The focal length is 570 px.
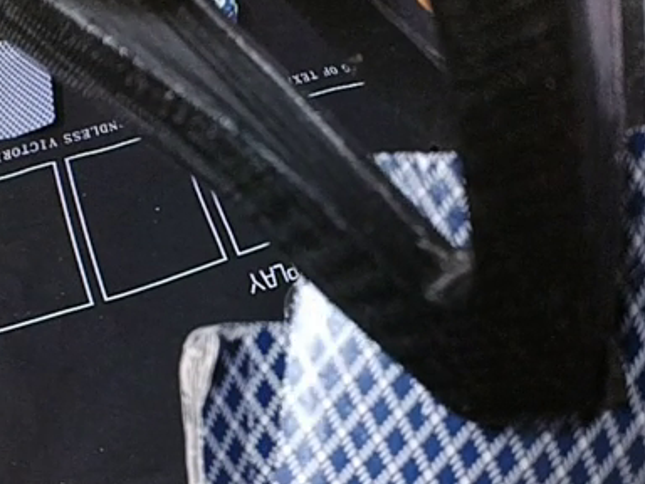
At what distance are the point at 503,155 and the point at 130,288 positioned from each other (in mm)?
278

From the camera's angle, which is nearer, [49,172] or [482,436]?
[482,436]

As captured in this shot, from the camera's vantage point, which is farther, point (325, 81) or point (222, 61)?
point (325, 81)

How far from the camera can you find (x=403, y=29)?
7.9cm

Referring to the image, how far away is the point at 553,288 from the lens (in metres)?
0.042

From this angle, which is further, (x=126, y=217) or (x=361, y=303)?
(x=126, y=217)

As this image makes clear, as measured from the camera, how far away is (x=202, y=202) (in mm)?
324

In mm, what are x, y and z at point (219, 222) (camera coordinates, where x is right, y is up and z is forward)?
(-58, 11, 320)

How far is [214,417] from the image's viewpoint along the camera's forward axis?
2.38 inches

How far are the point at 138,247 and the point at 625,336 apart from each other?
0.946ft

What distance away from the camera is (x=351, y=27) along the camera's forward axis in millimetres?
82

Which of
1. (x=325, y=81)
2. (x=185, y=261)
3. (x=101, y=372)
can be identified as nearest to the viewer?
(x=101, y=372)

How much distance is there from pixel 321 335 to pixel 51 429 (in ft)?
0.788

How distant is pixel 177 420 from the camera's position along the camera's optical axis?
0.858ft

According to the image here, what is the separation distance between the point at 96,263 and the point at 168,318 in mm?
51

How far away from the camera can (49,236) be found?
292mm

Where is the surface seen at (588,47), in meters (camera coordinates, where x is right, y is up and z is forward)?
(0.017, 0.013, 0.032)

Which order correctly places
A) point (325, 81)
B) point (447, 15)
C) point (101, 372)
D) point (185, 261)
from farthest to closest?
1. point (325, 81)
2. point (185, 261)
3. point (101, 372)
4. point (447, 15)

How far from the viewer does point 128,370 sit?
27.0 centimetres

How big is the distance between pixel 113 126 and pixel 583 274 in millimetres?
340

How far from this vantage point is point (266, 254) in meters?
0.315

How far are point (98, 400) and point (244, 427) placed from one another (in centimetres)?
22.9

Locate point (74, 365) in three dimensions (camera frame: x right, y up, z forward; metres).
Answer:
(-0.125, -0.059, 0.263)
